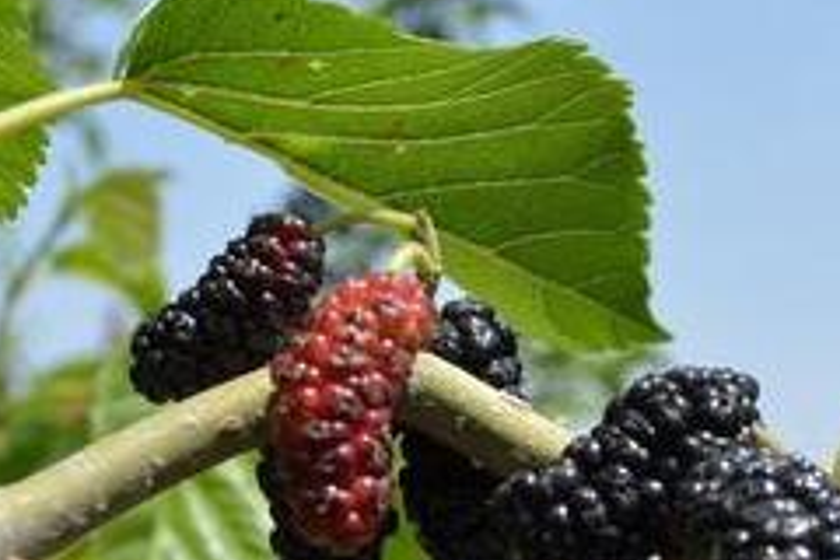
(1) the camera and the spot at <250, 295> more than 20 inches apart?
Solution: nope
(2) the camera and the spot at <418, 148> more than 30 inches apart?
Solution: nope
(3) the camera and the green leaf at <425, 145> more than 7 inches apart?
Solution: yep
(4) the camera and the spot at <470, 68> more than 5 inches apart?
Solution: yep
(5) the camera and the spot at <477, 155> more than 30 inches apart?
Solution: nope
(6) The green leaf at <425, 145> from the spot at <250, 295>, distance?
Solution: about 34 millimeters
